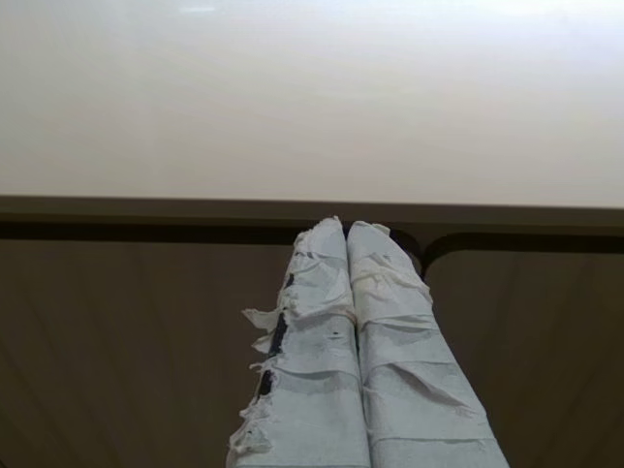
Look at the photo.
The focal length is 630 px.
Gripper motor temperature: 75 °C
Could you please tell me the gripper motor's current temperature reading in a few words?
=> It reads 75 °C.
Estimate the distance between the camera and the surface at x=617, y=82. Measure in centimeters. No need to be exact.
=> The surface at x=617, y=82 is at a depth of 46 cm.
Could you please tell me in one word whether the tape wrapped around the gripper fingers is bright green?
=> White
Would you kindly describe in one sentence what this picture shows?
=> Two gripper fingers wrapped in frayed tape point toward a smooth, pale, glossy surface with a straight edge, with darker brownish panels below it.
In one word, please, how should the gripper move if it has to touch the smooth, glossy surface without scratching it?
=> Gently
